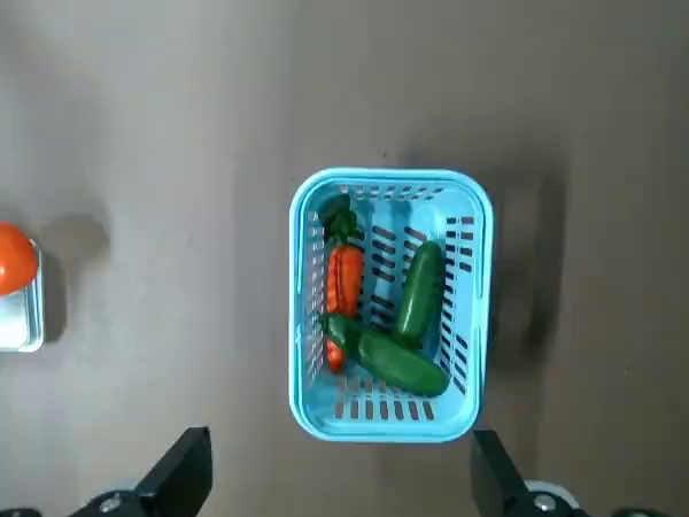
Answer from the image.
Q1. Along the approach axis, how far is the light-blue shopping basket at pixel x=303, y=310 ahead of the jaws?
(A) 29.3 centimeters (B) 138.7 centimeters (C) 63.8 centimeters (D) 13.5 centimeters
A1. A

Q2. What left-right shift would put the TCP in line with the light-blue shopping basket at pixel x=303, y=310?
(A) left 5.8 centimeters (B) right 5.8 centimeters
A2. A

